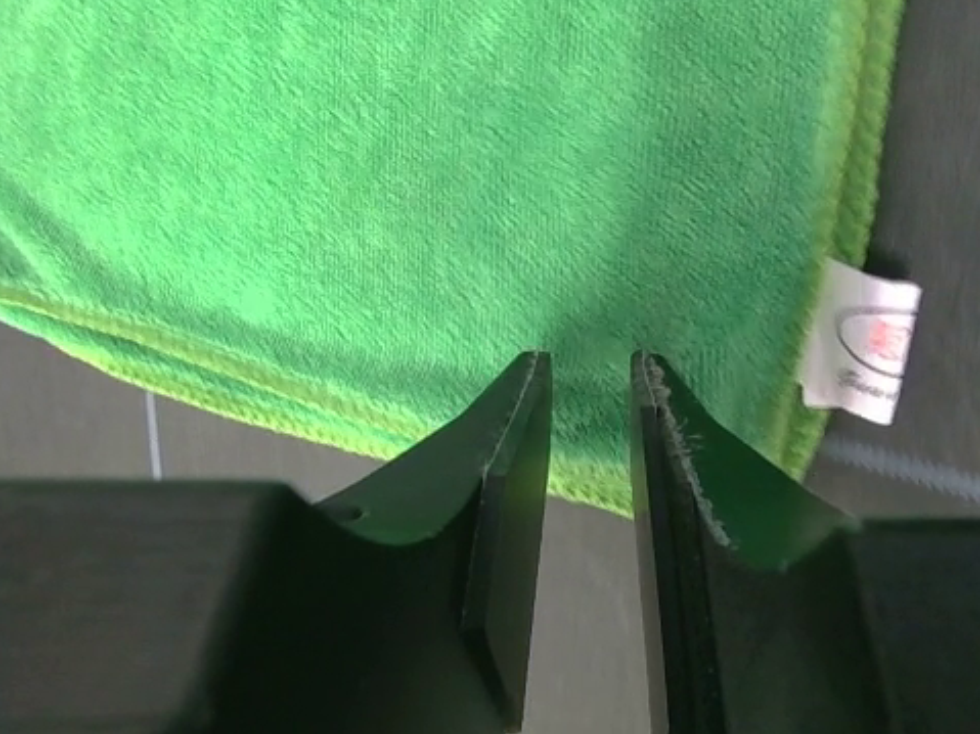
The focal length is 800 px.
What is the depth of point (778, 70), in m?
0.13
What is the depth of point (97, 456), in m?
0.23
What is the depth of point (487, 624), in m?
0.07
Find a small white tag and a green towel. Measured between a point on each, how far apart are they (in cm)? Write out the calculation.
Small white tag: at (856, 352), depth ≈ 13.7 cm
Green towel: at (357, 97), depth ≈ 15.5 cm
Offset across the image ≈ 10.3 cm
Depth offset = 15.5 - 13.7 = 1.8 cm
Distance = √(offset across the image² + depth offset²) = √(10.3² + 1.8²) = 10.5 cm
